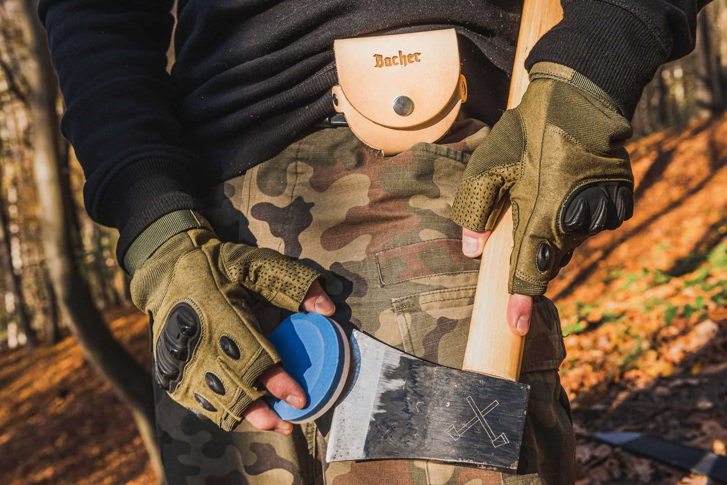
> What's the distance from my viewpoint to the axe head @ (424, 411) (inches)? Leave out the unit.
17.4
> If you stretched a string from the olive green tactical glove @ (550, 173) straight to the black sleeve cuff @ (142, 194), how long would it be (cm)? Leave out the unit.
31.7
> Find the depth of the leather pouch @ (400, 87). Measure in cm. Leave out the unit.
47.9
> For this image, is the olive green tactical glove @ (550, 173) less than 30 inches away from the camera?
Yes
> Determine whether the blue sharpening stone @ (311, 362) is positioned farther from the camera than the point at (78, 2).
No
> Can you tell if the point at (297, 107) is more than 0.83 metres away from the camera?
No
